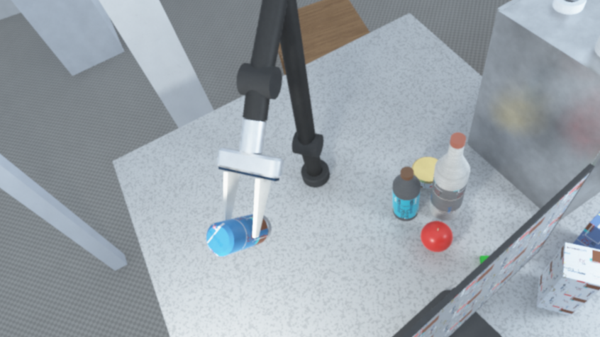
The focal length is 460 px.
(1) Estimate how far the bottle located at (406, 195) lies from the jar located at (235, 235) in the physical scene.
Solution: Approx. 1.5 feet.
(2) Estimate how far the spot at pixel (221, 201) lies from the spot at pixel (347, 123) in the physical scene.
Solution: Approx. 1.4 feet.
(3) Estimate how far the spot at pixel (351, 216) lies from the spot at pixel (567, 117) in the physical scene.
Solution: Approx. 1.8 feet.
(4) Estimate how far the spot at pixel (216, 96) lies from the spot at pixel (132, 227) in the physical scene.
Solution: Approx. 3.0 feet.
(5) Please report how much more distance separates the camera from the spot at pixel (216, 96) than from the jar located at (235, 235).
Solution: Approx. 6.5 feet.
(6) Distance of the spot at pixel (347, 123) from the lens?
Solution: Approx. 4.6 feet.
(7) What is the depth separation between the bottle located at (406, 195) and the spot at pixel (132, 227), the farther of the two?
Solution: Approx. 4.3 feet.
